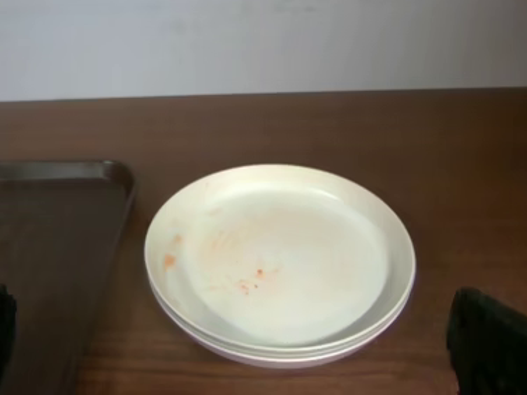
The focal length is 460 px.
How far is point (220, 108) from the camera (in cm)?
59.4
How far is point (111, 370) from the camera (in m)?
0.27
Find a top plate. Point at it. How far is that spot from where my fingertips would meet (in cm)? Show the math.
Where the fingertips would meet: at (227, 308), depth ≈ 9.5 cm
Top plate: at (277, 258), depth ≈ 33.4 cm
Forward = object depth − fingertip depth = 33.4 − 9.5 = 23.9 cm
Right of the fingertips ≈ 3.7 cm
Down from the fingertips ≈ 5.1 cm
Distance = √(forward² + right² + down²) = √(23.9² + 3.7² + 5.1²) = 24.7 cm
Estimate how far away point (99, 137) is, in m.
0.54
